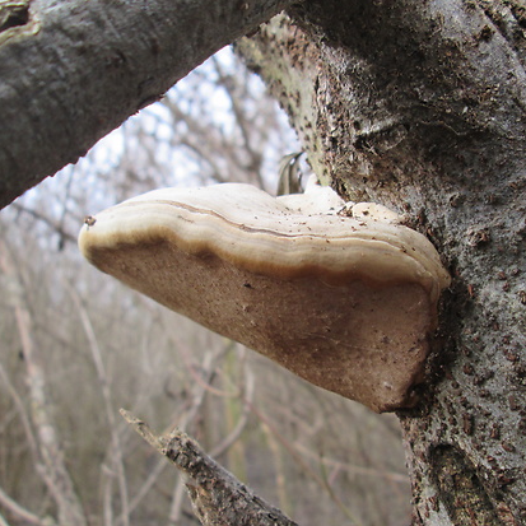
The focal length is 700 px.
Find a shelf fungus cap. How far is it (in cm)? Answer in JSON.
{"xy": [285, 280], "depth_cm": 18.0}
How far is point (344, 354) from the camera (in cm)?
20.3
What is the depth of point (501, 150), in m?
0.19
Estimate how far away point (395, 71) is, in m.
0.19
